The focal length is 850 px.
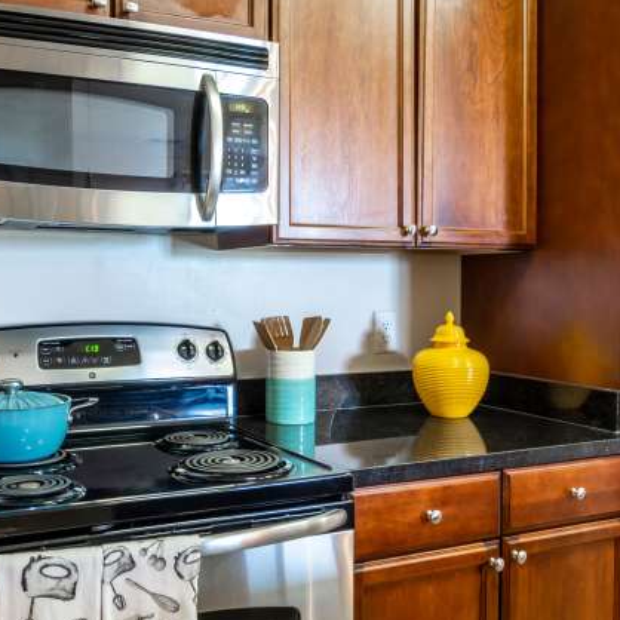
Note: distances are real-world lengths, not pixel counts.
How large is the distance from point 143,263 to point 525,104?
3.57ft

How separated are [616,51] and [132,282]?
131 cm

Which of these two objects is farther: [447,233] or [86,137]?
[447,233]

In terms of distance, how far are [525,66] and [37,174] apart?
130 centimetres

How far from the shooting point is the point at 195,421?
210cm

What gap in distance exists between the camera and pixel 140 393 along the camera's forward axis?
2052 mm

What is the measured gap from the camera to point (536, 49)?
229cm

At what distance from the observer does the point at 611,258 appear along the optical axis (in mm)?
2078

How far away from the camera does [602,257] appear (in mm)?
2106

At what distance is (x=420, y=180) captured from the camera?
2141mm

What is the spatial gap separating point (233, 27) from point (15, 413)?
3.14 feet

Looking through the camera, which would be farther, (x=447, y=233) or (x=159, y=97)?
(x=447, y=233)

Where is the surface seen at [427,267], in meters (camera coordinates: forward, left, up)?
(2.54, -0.35, 0.13)

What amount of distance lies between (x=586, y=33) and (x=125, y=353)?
1.40m

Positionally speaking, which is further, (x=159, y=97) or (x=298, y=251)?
(x=298, y=251)

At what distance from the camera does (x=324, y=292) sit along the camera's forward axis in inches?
94.0

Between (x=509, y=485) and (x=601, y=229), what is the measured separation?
71cm

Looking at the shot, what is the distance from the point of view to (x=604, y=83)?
2.10 meters

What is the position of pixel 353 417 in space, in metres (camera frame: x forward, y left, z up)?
(2.27, -0.12, -0.29)

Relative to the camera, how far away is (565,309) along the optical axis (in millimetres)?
2218

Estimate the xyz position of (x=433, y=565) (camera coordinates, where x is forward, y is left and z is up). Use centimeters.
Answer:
(174, -26, -53)
